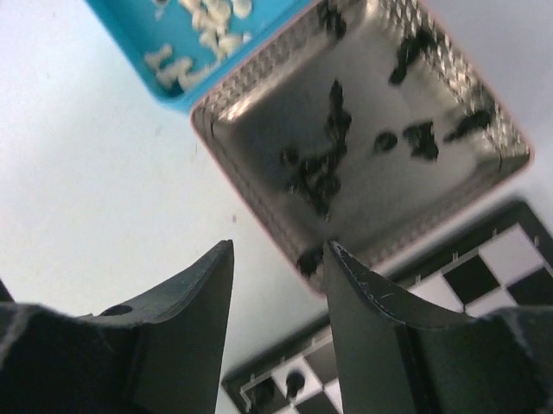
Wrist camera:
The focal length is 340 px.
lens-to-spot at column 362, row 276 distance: 0.100 meters
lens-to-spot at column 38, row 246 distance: 0.335 meters
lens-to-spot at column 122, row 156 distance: 0.311 meters
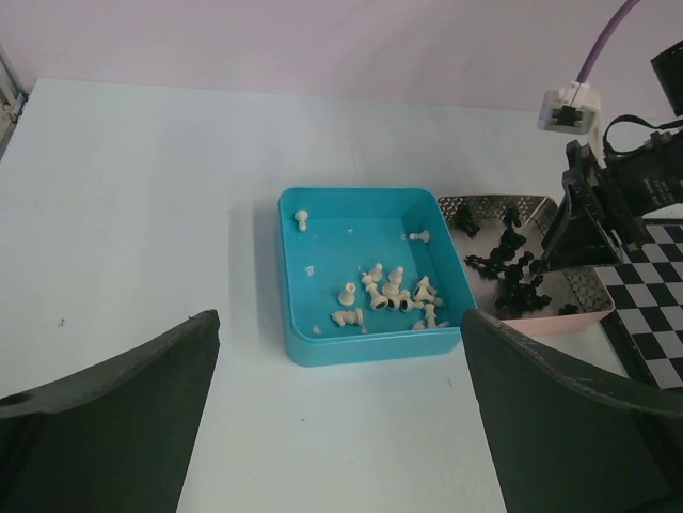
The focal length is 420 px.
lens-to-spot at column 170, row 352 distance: 0.106 meters
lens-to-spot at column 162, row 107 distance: 0.580 meters
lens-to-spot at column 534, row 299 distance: 0.486 meters
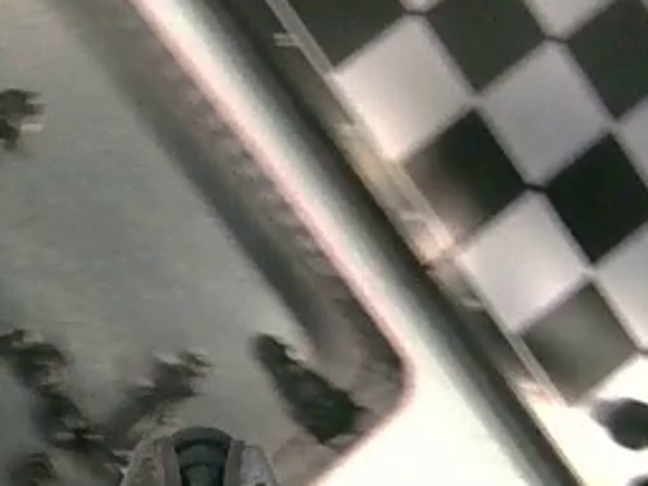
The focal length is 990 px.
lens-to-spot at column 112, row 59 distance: 0.290 meters
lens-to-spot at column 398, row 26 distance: 0.299 meters
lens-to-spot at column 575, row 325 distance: 0.314 meters
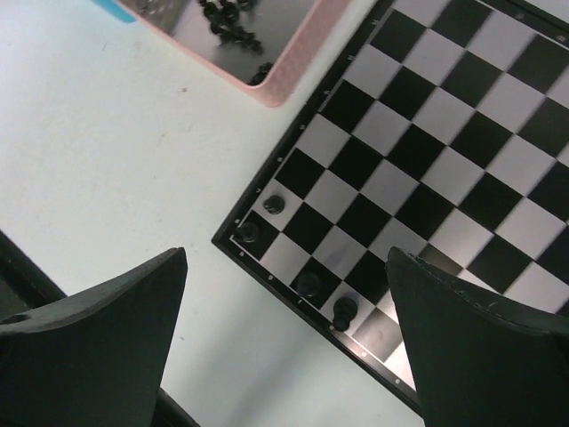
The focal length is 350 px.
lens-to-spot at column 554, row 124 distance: 0.235 meters
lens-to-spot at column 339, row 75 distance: 0.273 meters
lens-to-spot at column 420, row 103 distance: 0.257 meters
